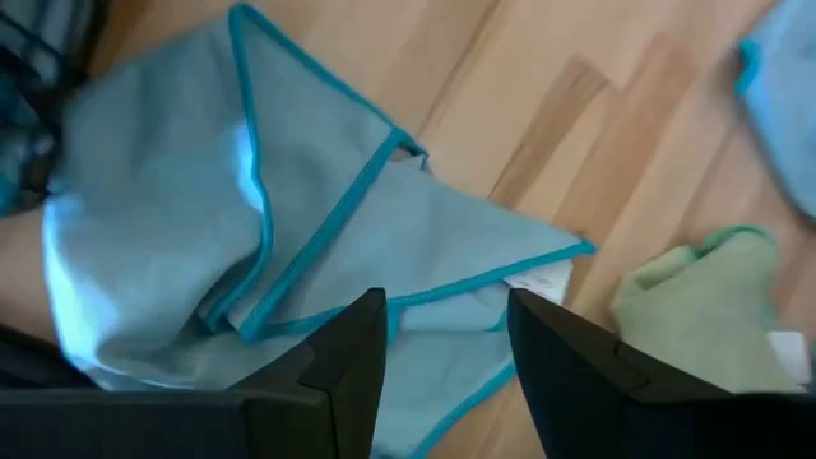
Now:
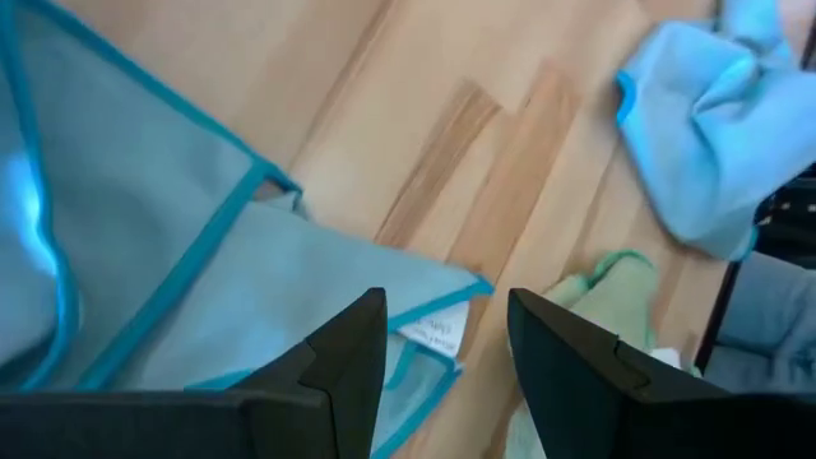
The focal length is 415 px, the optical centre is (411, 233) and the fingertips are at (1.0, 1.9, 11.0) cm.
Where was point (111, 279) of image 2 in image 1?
[291, 216]
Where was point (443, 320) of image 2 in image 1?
[546, 275]
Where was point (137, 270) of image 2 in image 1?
[308, 211]
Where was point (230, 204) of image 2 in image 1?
[373, 163]
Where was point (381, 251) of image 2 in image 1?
[492, 211]
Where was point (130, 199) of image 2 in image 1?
[304, 157]
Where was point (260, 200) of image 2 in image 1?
[396, 161]
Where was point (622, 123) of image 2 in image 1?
[744, 92]
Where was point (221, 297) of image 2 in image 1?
[365, 237]
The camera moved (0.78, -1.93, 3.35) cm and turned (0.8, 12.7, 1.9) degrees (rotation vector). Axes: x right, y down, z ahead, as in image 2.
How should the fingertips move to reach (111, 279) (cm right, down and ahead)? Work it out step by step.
Same point in image 1: (291, 216)
Lens distortion: small
Without the rotation = (291, 216) rotated by (-0.8, -12.7, -1.9) degrees = (182, 226)
Parallax in x = 182 − 111 = 71 px
Pixels from centre = 182 − 411 = -229 px
Depth = (focal length × move right − pixels from centre × move ahead) ÷ parallax = (415 × 0.78 − (-229) × 3.35) ÷ 71 = (323.7 − (-767.15)) ÷ 71 = 1090.85 ÷ 71 = 15.4 cm
Right of the camera ≈ -11.3 cm
Down from the camera ≈ 1.7 cm
Offset = (right, down, depth) − fingertips = (-11.3, 1.7, 15.4) − (1.0, 1.9, 11.0) = (-12.3, -0.2, 4.4) cm
Would closing now pinch that exact spot? no
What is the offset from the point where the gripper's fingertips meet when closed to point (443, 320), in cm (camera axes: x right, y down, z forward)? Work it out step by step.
Same point in image 1: (546, 275)
Lens distortion: small
Without the rotation = (546, 275) rotated by (-0.8, -12.7, -1.9) degrees = (451, 276)
Parallax in y = 276 − 320 = -44 px
Pixels from centre = 276 − 233 = 43 px
Depth = (focal length × move down − pixels from centre × move ahead) ÷ parallax = (415 × (-1.93) − 43 × 3.35) ÷ (-44) = (-800.95 − 144.05) ÷ (-44) = -945 ÷ (-44) = 21.5 cm
Right of the camera = (x − centre x) × depth ÷ focal length = (443 − 411) × 21.5 ÷ 415 = 1.7 cm
Down from the camera = (y − centre y) × depth ÷ focal length = (320 − 233) × 21.5 ÷ 415 = 4.5 cm
Offset = (right, down, depth) − fingertips = (1.7, 4.5, 21.5) − (1.0, 1.9, 11.0) = (0.7, 2.6, 10.5) cm
Would closing now pinch that exact spot? no
